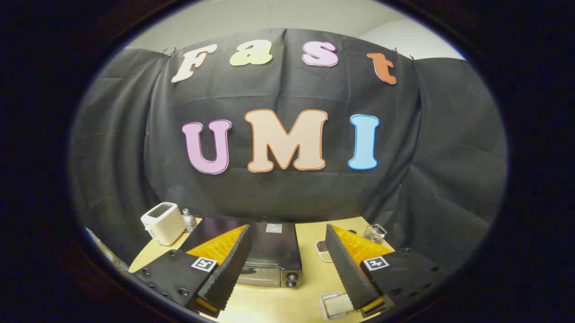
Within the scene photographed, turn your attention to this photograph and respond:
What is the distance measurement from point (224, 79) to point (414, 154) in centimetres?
121.2

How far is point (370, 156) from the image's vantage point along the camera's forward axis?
0.686 m

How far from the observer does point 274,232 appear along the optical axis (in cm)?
41.5

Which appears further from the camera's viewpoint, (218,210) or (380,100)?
(218,210)

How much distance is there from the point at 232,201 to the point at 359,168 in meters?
0.692

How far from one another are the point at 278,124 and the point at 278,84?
0.750ft

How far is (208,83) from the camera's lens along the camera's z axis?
59.9 cm

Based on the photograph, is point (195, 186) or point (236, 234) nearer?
point (236, 234)

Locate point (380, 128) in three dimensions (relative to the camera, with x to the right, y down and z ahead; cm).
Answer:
(48.3, -20.5, 66.3)

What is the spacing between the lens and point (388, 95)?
0.628 metres

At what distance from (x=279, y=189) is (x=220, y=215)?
412mm

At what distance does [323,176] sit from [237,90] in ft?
2.075

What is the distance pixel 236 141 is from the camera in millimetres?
662

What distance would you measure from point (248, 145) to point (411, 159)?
0.984 m

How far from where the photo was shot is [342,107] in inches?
25.06

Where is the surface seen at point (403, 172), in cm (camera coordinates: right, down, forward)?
(74.8, 7.2, 75.6)

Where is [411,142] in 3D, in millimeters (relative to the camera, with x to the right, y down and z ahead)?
(761, -146, 692)

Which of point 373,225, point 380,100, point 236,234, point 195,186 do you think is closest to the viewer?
point 236,234

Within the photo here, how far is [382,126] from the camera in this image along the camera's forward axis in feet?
2.171

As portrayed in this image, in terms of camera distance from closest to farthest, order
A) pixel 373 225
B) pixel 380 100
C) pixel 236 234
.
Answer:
pixel 236 234 → pixel 373 225 → pixel 380 100

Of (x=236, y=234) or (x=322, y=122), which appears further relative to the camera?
(x=322, y=122)

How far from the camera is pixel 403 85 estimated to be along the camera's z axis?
23.86 inches

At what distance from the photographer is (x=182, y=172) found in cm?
70.9
